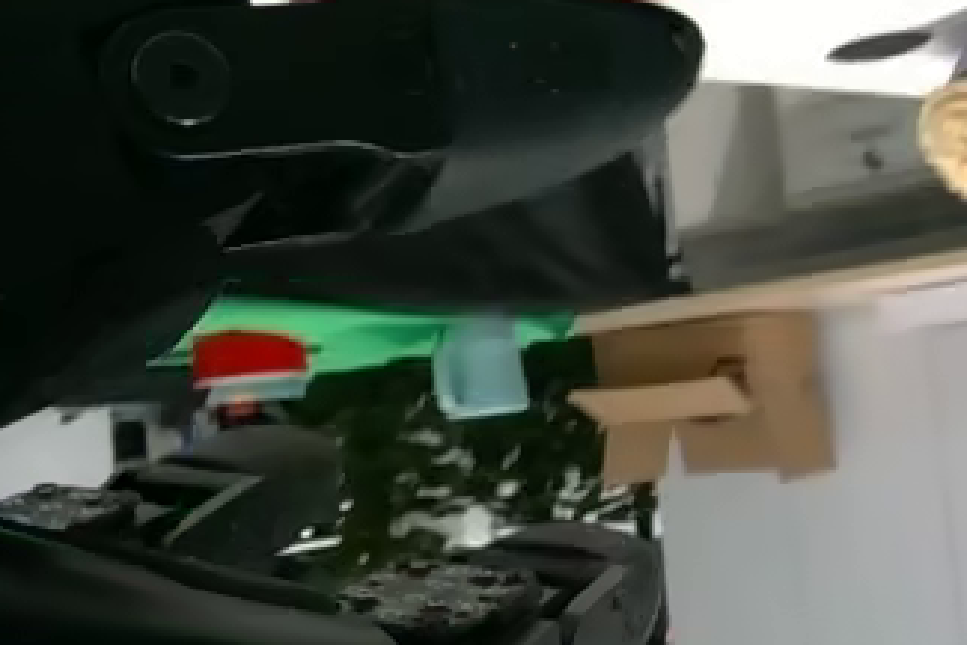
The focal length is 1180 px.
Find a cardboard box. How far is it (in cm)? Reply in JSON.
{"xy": [724, 387], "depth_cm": 212.0}
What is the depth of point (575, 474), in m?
4.00
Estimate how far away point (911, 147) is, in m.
1.82
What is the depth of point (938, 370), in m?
2.12
